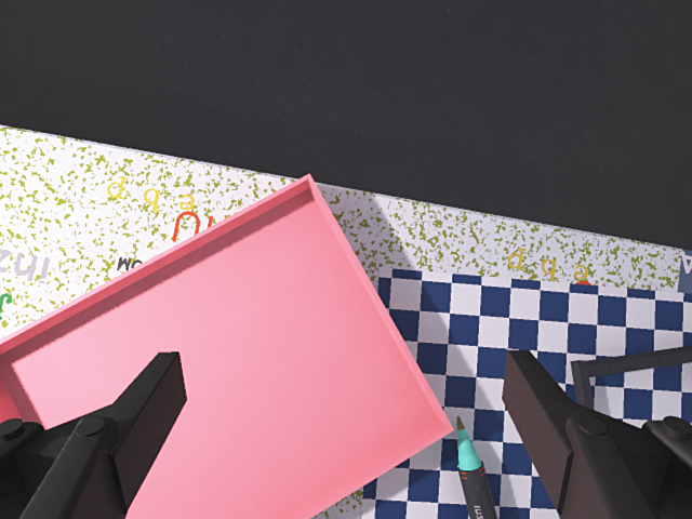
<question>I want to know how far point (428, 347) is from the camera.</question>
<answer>About 10.1 in</answer>
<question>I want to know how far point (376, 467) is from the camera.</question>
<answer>About 9.1 in</answer>
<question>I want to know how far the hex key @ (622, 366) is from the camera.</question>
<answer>About 10.0 in</answer>
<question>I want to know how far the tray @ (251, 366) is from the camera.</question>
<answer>About 9.7 in</answer>
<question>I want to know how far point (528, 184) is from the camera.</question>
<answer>About 42.3 in</answer>
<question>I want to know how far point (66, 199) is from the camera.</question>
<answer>About 9.9 in</answer>
